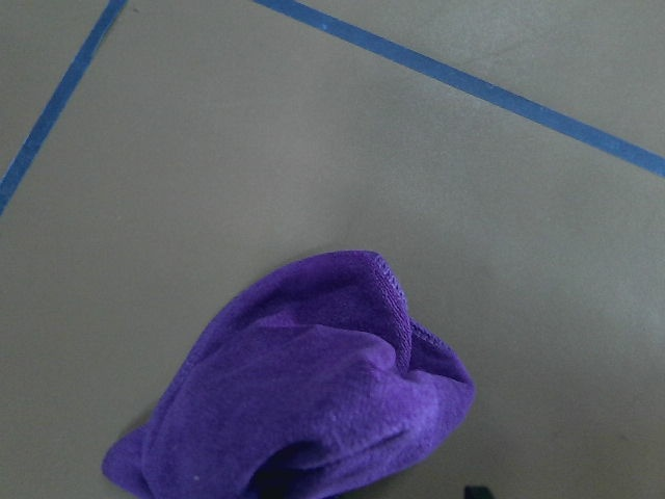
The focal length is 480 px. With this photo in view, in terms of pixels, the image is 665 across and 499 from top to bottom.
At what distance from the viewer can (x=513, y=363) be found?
24.1 cm

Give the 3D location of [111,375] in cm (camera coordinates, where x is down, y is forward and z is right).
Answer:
(6.5, 24.2, -11.2)

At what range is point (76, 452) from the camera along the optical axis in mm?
237

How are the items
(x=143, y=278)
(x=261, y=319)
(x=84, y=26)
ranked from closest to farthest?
(x=261, y=319) < (x=143, y=278) < (x=84, y=26)

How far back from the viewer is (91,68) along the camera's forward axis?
0.873 ft

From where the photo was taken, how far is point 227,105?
0.860 feet

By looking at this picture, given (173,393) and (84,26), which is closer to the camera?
(173,393)

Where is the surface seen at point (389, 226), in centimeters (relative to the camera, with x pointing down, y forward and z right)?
(-1.1, 25.2, 2.9)

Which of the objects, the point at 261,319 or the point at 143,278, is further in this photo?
the point at 143,278

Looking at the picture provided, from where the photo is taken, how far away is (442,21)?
26.8 centimetres

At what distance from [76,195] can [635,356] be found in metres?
0.301

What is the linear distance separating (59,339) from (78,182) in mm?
83

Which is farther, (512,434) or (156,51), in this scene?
(156,51)

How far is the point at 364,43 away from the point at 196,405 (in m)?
0.205

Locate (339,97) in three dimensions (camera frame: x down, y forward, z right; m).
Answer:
(-0.082, 0.262, 0.003)

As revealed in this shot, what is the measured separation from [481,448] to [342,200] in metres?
0.142

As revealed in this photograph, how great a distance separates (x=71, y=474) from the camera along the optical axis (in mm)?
235

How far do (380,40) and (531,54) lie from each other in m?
0.083

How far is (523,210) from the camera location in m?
0.252

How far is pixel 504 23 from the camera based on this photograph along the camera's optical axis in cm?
26.7

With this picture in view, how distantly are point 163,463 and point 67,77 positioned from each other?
0.689ft

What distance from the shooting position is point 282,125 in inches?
10.24

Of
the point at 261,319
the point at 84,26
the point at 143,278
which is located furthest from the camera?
the point at 84,26
